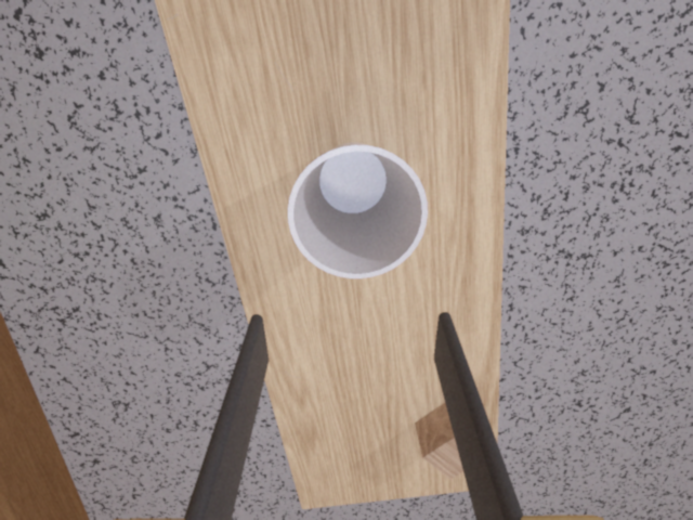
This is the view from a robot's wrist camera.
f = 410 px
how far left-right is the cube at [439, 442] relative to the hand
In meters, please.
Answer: right by 0.083 m
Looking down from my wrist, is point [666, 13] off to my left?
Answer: nope
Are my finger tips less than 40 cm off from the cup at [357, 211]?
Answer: yep
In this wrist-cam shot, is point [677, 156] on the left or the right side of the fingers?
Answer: right
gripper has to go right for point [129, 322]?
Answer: nope
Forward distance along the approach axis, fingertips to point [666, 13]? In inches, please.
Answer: 8.1 in
